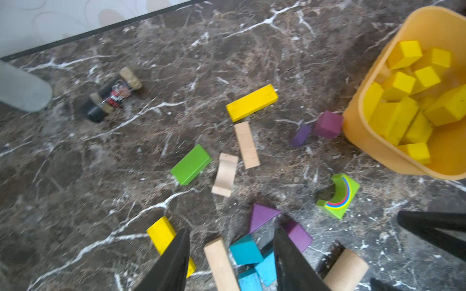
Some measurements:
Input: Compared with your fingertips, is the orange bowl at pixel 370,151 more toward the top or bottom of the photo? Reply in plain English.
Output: The orange bowl at pixel 370,151 is closer to the top edge than the fingertips.
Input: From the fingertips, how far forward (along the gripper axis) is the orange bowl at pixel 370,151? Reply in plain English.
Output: Moving straight along its axis, the tool tip reaches the level of the orange bowl at pixel 370,151 after 16.0 cm.
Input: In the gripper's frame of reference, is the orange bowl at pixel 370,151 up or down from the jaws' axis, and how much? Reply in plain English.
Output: In the gripper's frame, the vertical correction needed to align with the orange bowl at pixel 370,151 is 3.5 cm down.
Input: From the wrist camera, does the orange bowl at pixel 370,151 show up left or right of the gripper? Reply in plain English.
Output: For alignment with the orange bowl at pixel 370,151, the direction of travel is right.
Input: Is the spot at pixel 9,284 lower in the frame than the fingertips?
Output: Yes.
